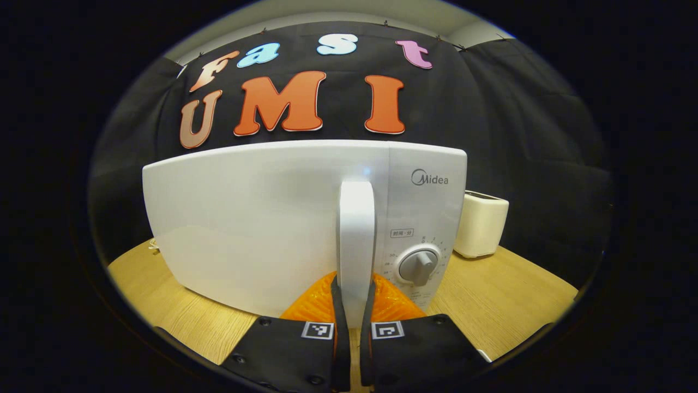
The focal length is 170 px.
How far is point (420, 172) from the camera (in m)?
0.119
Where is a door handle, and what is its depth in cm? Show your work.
Pixel: (356, 240)
Opposite edges: (336, 252), (373, 252)
Apparent span = 373 − 336 = 37 px
Physical span ≈ 2.3 cm
Depth = focal length × physical span ÷ apparent span = 170 × 2.3 ÷ 37 = 10.6 cm
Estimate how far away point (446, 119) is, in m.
0.529
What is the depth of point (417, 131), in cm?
55.8
